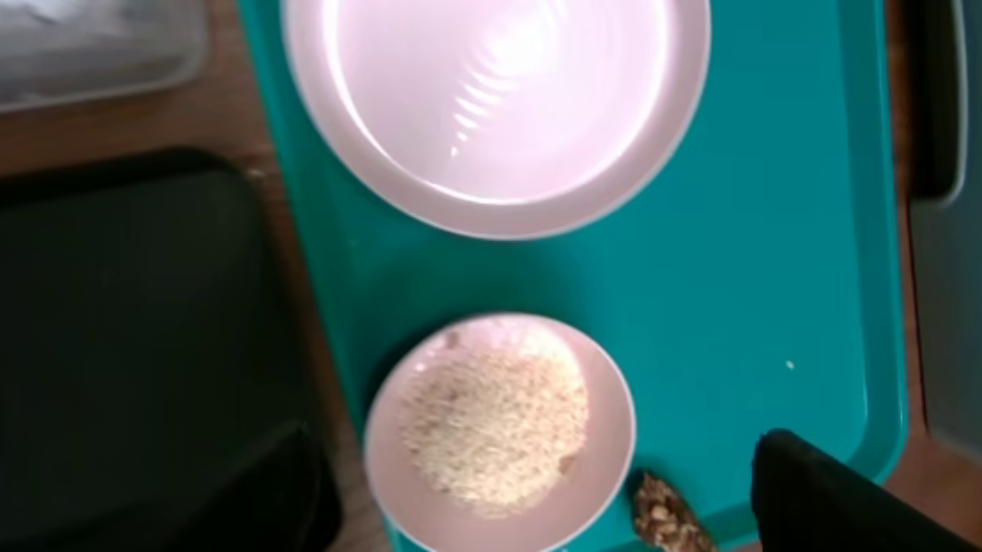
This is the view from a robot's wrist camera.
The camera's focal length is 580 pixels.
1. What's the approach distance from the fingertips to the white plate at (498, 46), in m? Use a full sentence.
The along-axis distance from the fingertips to the white plate at (498, 46) works out to 0.211 m.
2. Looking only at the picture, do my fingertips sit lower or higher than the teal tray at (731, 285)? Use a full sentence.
In the picture, the fingertips appear lower than the teal tray at (731, 285).
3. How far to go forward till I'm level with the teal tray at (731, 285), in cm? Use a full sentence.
Along the gripper's pointing direction, the teal tray at (731, 285) lies ahead of the fingertips by 20.5 cm.
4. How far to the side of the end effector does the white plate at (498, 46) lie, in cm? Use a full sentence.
Measured sideways from the fingers, the position of the white plate at (498, 46) is 1.8 cm to the left.
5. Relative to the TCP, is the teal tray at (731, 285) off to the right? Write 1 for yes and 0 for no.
1
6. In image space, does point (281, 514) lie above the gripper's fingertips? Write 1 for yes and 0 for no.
0.
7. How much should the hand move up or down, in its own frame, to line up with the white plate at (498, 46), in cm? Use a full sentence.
The gripper's vertical error to the white plate at (498, 46), expressed in its own frame, is 3.9 cm up.
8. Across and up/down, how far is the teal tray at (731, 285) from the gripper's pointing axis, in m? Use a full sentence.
Aligning the claw with the teal tray at (731, 285) in the end effector's frame takes 0.107 m to the right and 0.085 m down.
